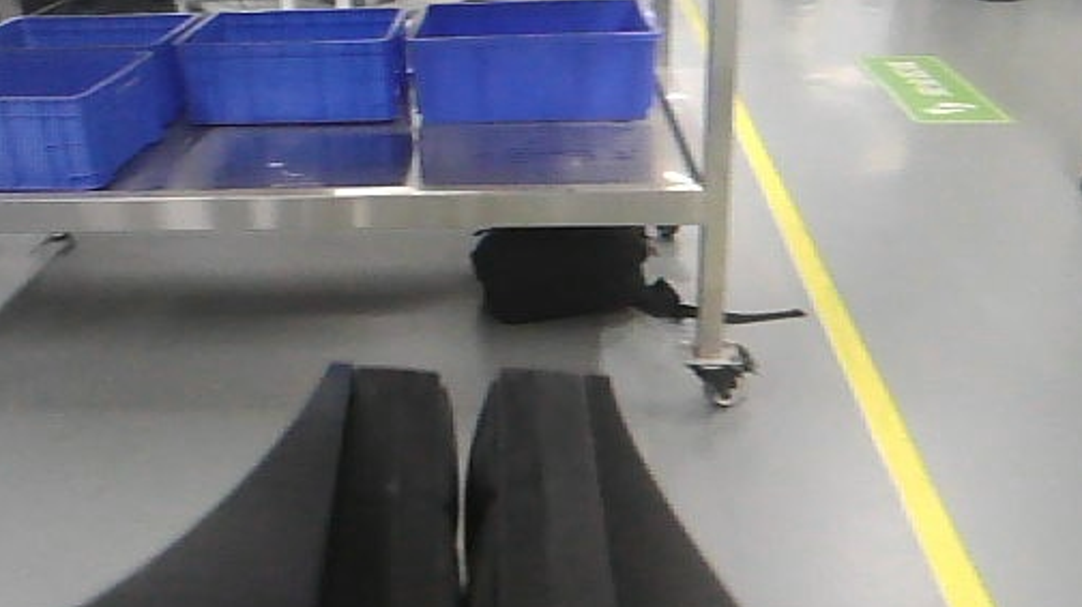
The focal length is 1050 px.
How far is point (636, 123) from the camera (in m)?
1.92
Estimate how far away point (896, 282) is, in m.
2.11
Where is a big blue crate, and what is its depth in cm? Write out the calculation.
Position in the image: (505, 58)
Endpoints: (411, 62), (653, 59)
Span in pixels = sqrt((653 - 411)^2 + (62 - 59)^2) = 242 px
True span ≈ 43.7 cm
Distance from the camera = focal length * true span / span in pixels = 1050 * 43.7 / 242 = 189.6 cm
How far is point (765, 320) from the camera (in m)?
1.99
